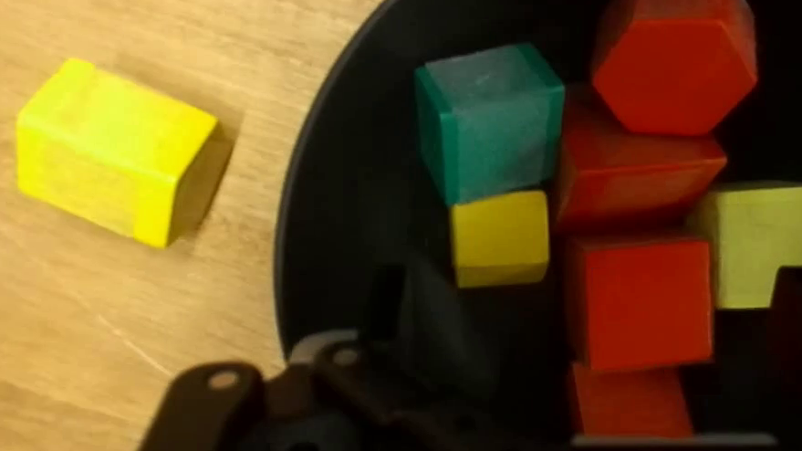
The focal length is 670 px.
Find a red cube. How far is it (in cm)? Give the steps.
Location: (643, 304)
Endpoints: (567, 308), (713, 297)
Size in pixels = √((713 − 567)² + (308 − 297)²) = 146 px
Physical size ≈ 4.1 cm
Depth = focal length × physical size / size in pixels = 670 × 4.1 / 146 = 18.8 cm
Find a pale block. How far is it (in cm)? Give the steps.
Location: (767, 235)
Endpoints: (758, 186), (762, 307)
Size in pixels = √((762 − 758)² + (307 − 186)²) = 121 px
Physical size ≈ 3.4 cm
Depth = focal length × physical size / size in pixels = 670 × 3.4 / 121 = 18.8 cm
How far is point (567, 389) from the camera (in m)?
0.204
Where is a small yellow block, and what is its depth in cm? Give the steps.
Location: (501, 240)
Endpoints: (452, 242), (548, 235)
Size in pixels = √((548 − 452)² + (242 − 235)²) = 96 px
Physical size ≈ 2.8 cm
Depth = focal length × physical size / size in pixels = 670 × 2.8 / 96 = 19.5 cm
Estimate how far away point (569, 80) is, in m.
0.197
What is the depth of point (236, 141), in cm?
20.6
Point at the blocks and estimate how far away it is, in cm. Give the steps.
Location: (634, 185)
Endpoints: (559, 162), (711, 183)
Size in pixels = √((711 − 559)² + (183 − 162)²) = 153 px
Physical size ≈ 4.2 cm
Depth = focal length × physical size / size in pixels = 670 × 4.2 / 153 = 18.4 cm
